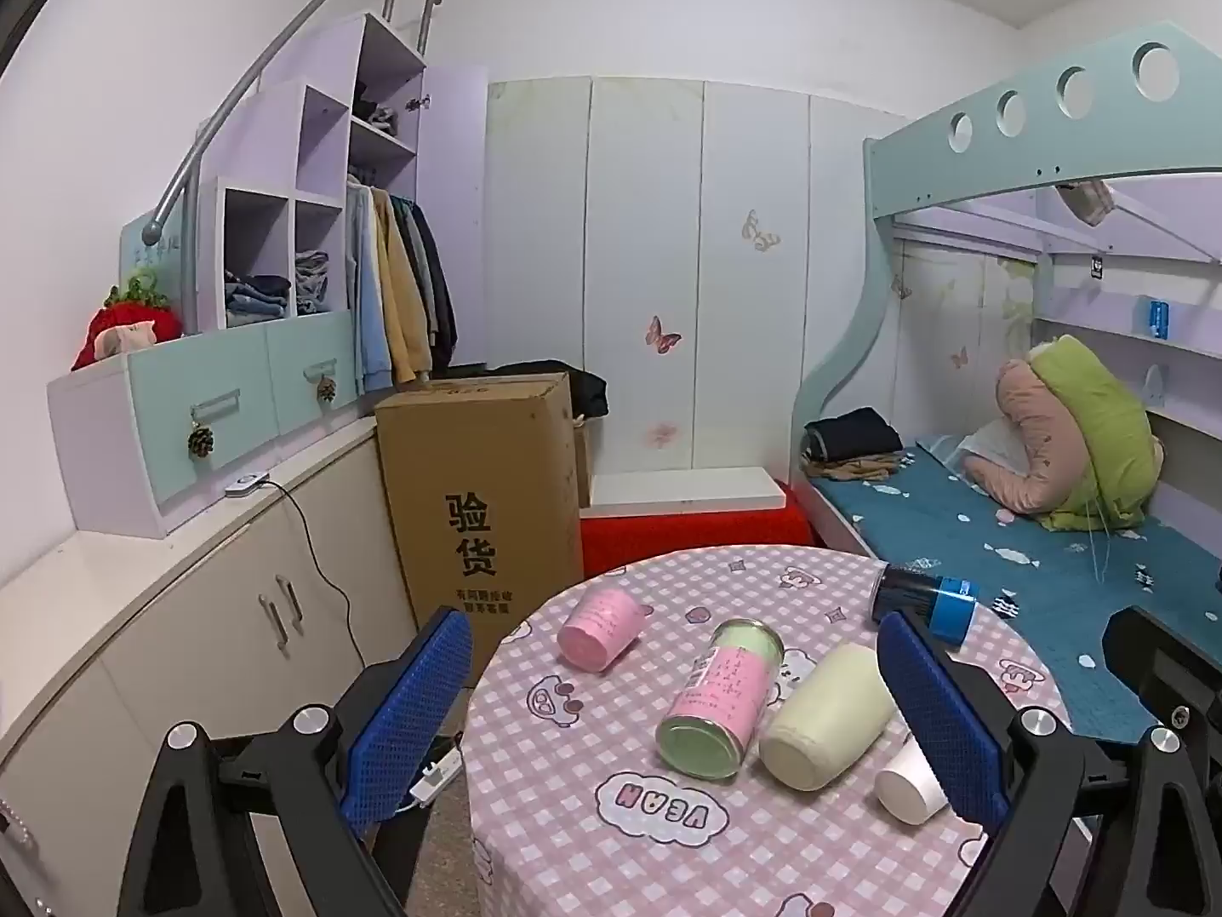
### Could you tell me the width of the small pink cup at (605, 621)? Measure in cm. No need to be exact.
about 6 centimetres

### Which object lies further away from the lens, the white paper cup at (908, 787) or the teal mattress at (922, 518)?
the teal mattress

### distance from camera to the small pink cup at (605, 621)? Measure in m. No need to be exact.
about 0.47 metres

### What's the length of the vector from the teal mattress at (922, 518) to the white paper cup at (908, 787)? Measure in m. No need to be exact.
about 1.30 metres

